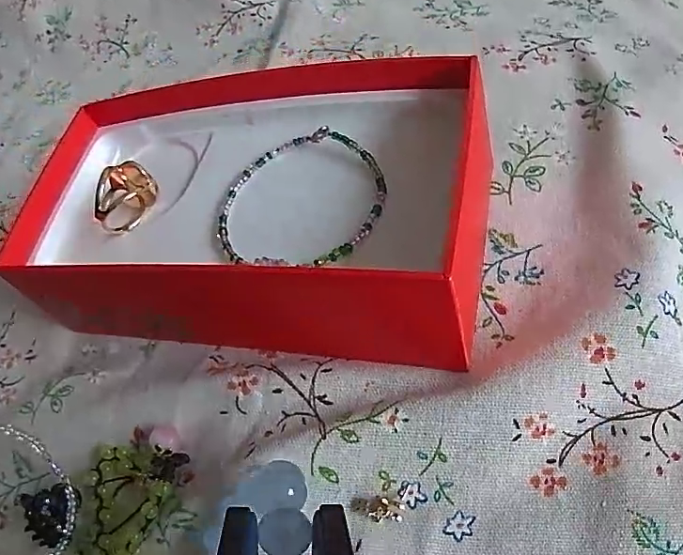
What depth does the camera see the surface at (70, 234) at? 22.9 centimeters
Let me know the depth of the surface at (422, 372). 19.1 centimeters
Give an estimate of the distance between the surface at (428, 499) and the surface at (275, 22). 31.8 centimeters
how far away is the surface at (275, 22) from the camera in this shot 36.4 centimeters
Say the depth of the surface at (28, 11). 43.0 centimeters
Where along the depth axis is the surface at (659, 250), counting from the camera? 18.9 centimeters
